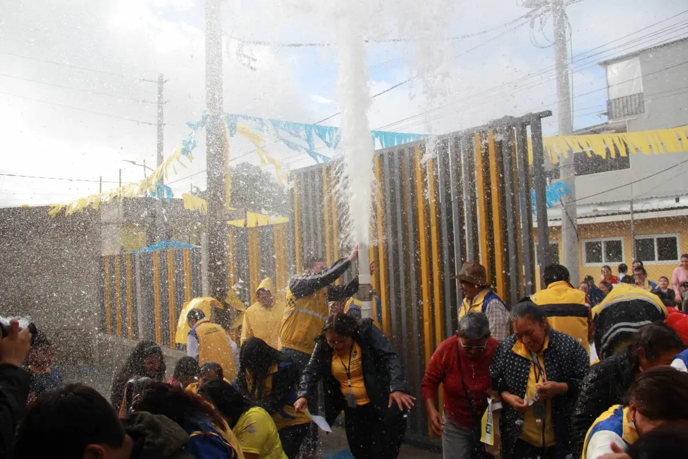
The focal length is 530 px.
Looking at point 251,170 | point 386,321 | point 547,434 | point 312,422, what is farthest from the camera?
point 251,170

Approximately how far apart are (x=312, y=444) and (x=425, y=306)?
1.77 meters

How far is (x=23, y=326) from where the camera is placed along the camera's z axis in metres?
2.86

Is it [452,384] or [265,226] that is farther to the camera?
[265,226]

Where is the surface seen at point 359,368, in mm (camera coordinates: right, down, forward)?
(118, 1071, 4102)

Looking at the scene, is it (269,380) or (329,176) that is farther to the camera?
(329,176)

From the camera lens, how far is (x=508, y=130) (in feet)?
16.1

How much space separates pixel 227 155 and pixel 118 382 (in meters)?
4.07

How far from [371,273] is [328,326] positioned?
54.2 inches

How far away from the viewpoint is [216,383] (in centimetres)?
314

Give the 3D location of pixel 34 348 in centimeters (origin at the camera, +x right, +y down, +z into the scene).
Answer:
(-255, 98, 437)

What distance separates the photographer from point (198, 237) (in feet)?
45.7

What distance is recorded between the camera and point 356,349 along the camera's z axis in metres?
4.12

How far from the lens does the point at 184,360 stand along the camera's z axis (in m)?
4.47

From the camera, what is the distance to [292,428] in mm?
4199

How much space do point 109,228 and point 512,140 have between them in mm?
14078

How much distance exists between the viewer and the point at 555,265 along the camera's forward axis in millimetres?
4387

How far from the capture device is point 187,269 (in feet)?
34.0

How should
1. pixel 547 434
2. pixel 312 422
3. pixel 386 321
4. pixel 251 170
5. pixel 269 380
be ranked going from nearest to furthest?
pixel 547 434, pixel 269 380, pixel 312 422, pixel 386 321, pixel 251 170

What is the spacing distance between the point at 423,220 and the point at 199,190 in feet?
49.9

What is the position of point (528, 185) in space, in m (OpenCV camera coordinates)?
(1.67, -0.40, 4.80)

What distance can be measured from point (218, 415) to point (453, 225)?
11.2 feet

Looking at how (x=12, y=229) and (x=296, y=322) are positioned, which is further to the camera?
(x=12, y=229)
